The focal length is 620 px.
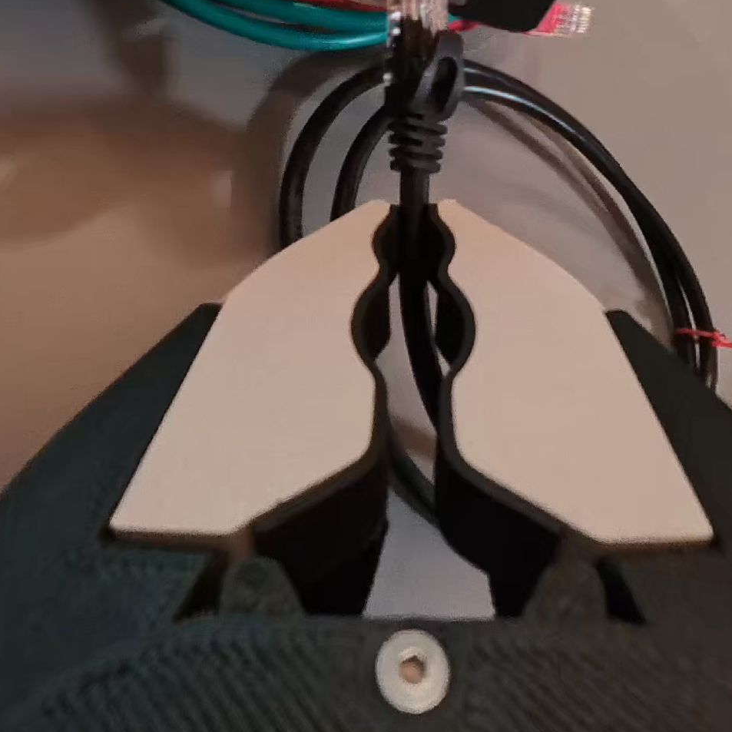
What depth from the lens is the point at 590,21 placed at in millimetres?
230

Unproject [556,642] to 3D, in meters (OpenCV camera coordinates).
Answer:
(0.017, 0.022, 0.057)

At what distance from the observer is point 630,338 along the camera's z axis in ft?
0.293

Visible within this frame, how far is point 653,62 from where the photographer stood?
0.784 feet

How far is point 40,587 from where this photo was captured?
0.068 metres

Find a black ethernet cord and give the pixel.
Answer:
(421,120)

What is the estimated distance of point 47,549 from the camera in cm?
7.0

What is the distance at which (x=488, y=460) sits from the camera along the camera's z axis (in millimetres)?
76

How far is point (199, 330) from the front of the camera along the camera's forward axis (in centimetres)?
9.4

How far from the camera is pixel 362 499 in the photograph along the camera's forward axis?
7.7cm
